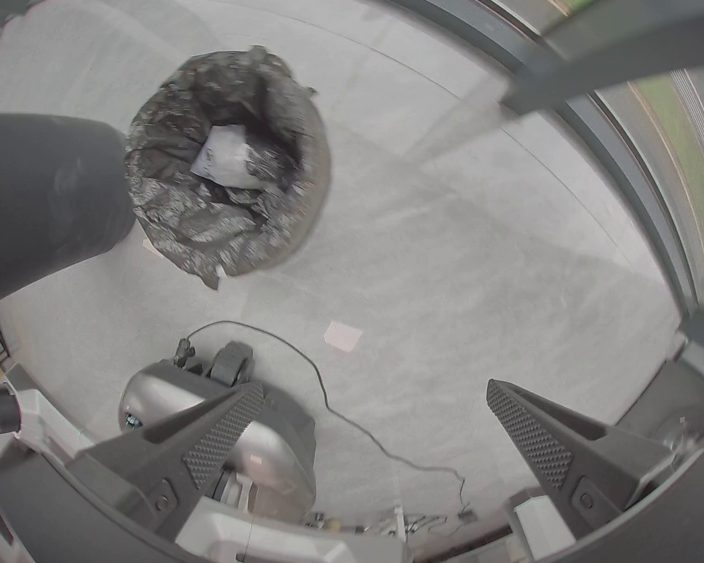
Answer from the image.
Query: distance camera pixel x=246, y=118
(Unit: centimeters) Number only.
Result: 24.2
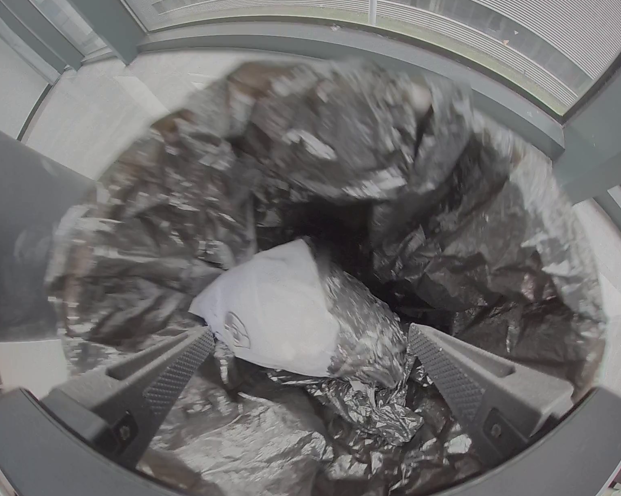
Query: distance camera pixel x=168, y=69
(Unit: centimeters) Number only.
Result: 41.8
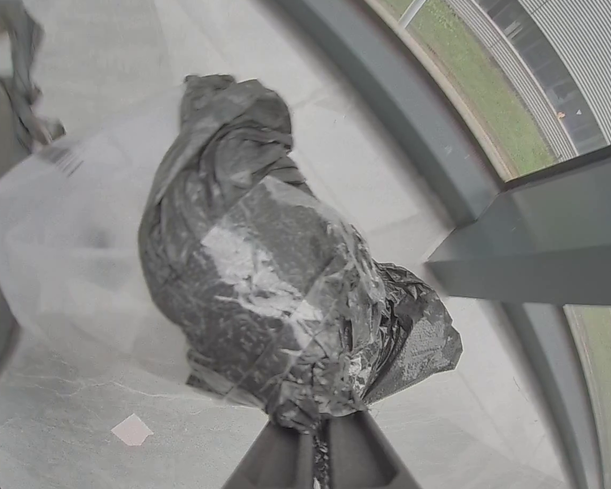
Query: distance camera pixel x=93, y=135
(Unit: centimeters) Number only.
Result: 25.5
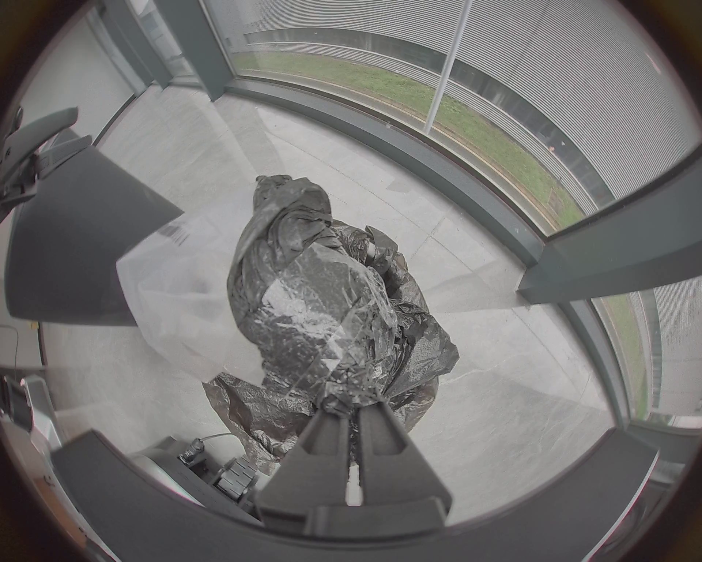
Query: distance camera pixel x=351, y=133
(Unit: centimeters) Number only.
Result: 44.8
